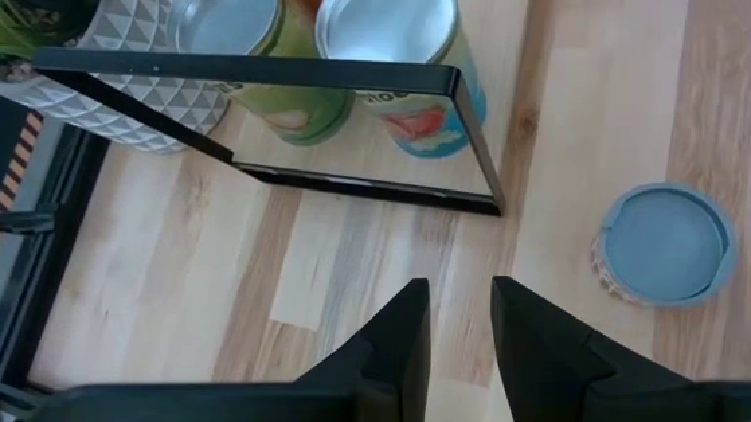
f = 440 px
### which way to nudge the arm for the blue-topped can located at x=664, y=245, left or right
right

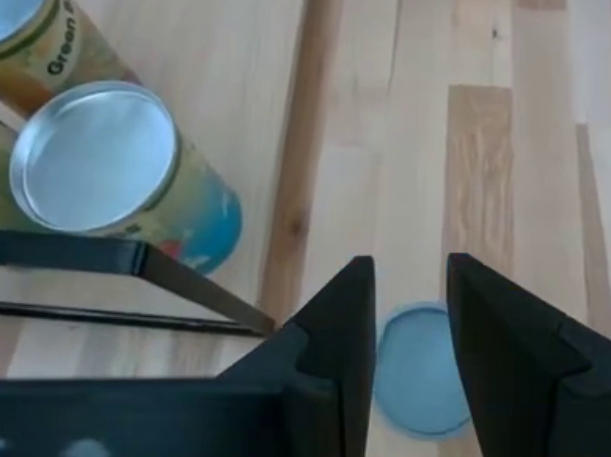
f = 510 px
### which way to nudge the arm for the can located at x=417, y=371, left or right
right

